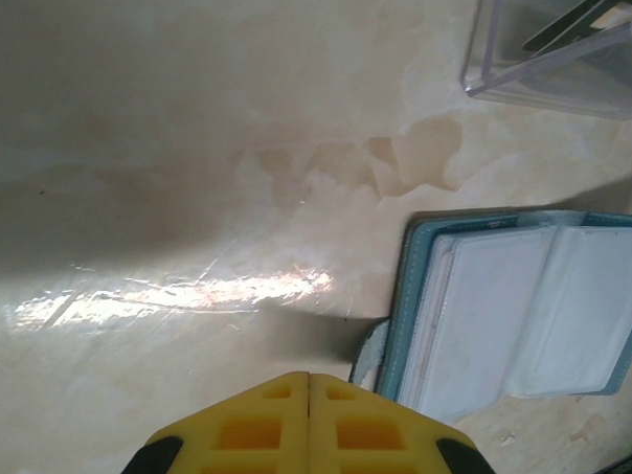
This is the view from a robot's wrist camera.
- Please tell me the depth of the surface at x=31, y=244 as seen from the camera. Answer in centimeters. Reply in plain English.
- The distance from the camera to the surface at x=31, y=244 comes out to 9.6 cm.
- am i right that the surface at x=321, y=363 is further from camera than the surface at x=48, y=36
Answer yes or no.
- Yes
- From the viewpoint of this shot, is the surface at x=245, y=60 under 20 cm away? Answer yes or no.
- Yes
